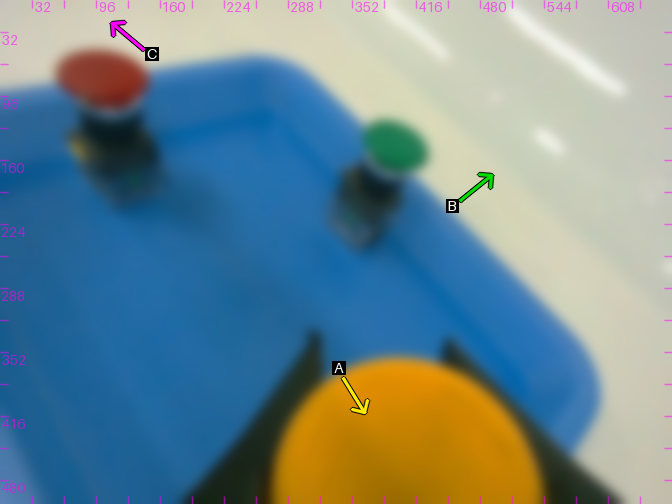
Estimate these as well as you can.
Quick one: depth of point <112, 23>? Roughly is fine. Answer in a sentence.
Point <112, 23> sits about 34 centimetres away.
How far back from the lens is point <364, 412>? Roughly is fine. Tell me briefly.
Estimated at 6 centimetres.
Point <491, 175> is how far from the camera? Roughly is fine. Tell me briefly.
Estimated at 39 centimetres.
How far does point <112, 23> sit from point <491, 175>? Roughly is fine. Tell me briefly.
Roughly 35 centimetres in a straight line.
